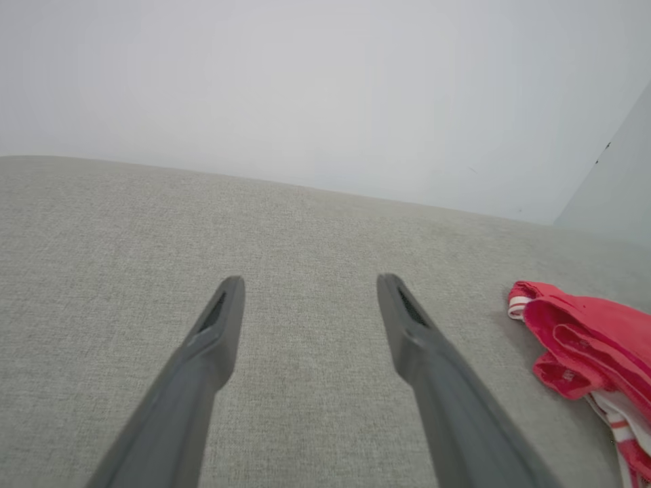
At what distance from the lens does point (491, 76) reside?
569mm

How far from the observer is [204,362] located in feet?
0.247

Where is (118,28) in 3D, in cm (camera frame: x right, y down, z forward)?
(-28.7, -30.0, 43.2)

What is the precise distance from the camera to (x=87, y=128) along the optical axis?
0.495 meters

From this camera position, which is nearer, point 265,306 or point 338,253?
point 265,306

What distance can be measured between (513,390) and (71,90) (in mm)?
643

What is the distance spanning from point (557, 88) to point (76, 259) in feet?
2.532

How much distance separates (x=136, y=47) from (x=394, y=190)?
1.602 feet

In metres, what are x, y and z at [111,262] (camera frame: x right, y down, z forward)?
(-0.163, 0.014, 0.248)

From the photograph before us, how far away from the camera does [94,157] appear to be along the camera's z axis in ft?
1.709

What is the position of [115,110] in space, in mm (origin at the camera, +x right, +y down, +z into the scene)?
(-323, -206, 490)

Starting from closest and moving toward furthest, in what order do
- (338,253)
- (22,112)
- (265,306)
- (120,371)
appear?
(120,371)
(265,306)
(338,253)
(22,112)

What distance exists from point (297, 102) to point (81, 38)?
31.6 cm

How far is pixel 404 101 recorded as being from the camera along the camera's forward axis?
1.854 ft

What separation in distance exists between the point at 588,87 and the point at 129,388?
83.1 centimetres

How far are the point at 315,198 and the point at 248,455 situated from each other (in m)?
0.285

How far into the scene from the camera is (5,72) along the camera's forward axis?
433 millimetres

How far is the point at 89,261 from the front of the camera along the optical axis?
24.3 cm

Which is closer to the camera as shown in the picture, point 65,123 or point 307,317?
point 307,317

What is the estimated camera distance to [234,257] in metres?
0.279

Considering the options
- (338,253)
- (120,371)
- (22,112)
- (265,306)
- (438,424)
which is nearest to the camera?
(438,424)

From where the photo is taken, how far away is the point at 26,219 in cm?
27.1

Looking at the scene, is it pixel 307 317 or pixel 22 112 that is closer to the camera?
pixel 307 317
